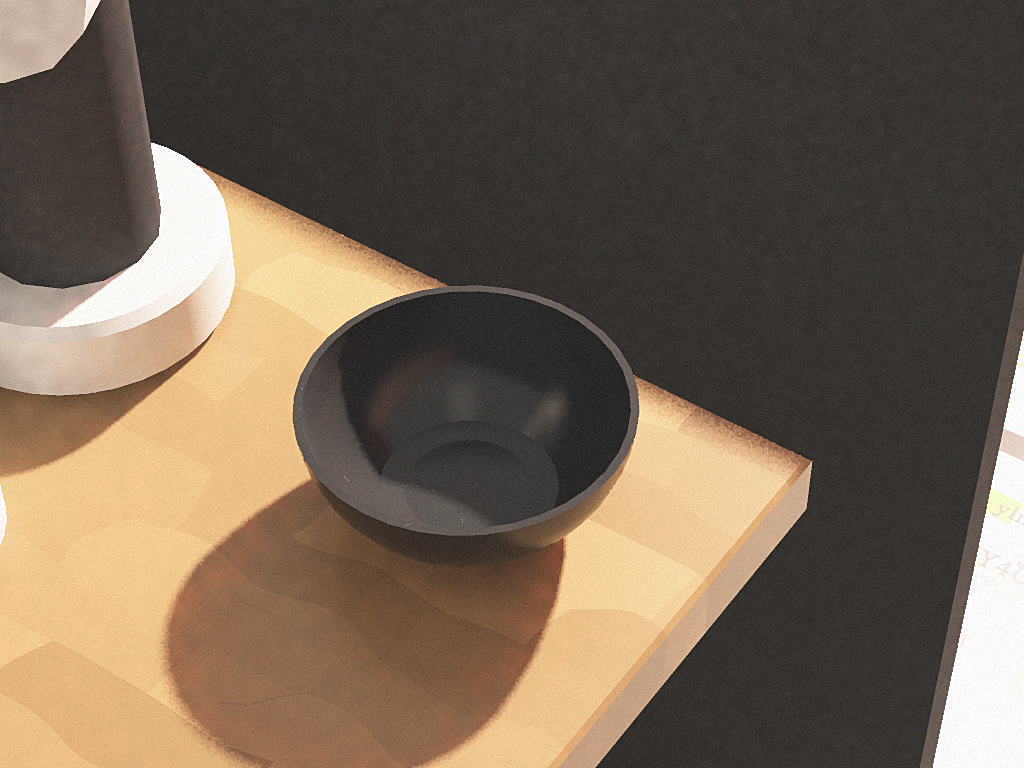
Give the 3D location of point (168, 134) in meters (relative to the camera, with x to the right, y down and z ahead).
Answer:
(-0.183, -0.133, 1.224)

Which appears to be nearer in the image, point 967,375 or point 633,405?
point 633,405

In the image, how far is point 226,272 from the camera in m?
0.870

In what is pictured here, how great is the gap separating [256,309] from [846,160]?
0.823 ft

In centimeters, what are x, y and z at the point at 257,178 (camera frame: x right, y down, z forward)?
(-13.3, -10.8, 120.0)

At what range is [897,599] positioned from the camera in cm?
109.5

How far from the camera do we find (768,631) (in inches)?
46.18

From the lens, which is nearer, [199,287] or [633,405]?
[633,405]

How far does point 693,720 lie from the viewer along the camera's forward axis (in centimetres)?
126.6

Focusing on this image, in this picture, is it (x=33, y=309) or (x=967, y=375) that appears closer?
(x=33, y=309)

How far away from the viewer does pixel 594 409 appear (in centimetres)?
81.2

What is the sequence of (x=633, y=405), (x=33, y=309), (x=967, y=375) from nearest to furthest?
(x=633, y=405), (x=33, y=309), (x=967, y=375)

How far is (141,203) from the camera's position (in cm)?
84.0

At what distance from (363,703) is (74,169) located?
0.706 feet

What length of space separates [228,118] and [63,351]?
1.227 ft

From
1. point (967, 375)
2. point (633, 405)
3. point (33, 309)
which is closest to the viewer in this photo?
point (633, 405)

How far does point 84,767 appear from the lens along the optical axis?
2.411ft

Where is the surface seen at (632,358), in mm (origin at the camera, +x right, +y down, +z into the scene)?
(58, -12, 1104)

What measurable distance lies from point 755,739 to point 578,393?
0.475 m

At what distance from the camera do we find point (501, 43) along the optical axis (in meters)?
1.023

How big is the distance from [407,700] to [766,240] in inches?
13.02

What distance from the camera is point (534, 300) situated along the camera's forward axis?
81.8cm

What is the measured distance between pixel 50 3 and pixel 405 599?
23.0 cm
